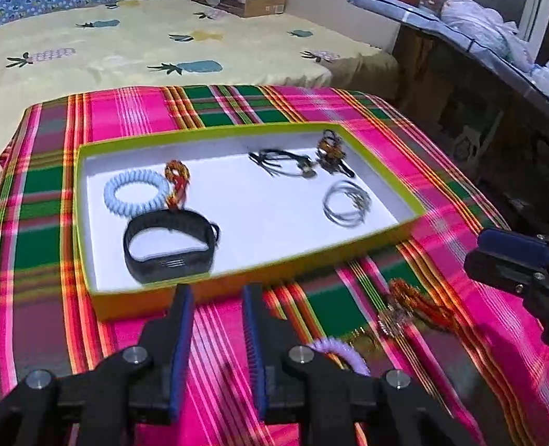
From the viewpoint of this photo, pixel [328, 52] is 1005 mm away.
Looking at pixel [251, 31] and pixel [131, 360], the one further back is pixel [251, 31].
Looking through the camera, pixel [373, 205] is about 314 mm away.
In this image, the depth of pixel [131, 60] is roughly 636 mm.
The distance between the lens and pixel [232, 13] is 1238 mm.
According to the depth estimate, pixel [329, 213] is 283 mm from the camera.
